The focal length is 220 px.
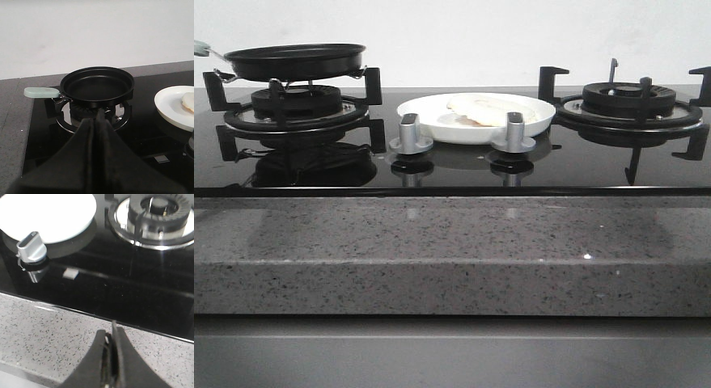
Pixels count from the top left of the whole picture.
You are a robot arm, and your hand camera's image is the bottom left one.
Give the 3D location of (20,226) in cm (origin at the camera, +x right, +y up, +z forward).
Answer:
(-13.8, 11.7, 40.2)

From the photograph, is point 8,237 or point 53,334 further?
point 8,237

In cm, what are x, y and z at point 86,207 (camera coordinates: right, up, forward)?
(-2.0, 15.8, 41.3)

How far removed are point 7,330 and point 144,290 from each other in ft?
0.611

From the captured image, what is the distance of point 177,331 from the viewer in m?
0.264

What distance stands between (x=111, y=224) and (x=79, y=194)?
0.106 meters

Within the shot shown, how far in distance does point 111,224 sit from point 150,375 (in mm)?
353

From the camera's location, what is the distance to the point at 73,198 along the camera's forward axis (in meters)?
0.441

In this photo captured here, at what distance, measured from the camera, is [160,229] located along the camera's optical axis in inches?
14.32

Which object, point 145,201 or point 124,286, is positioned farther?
point 145,201

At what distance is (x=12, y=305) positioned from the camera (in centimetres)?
30.0

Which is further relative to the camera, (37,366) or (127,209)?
(127,209)

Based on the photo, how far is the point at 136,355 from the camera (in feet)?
0.278

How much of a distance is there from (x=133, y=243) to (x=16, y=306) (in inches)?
8.15

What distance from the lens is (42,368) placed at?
0.811ft

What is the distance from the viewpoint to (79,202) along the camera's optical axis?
16.94 inches

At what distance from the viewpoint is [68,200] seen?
44.4cm
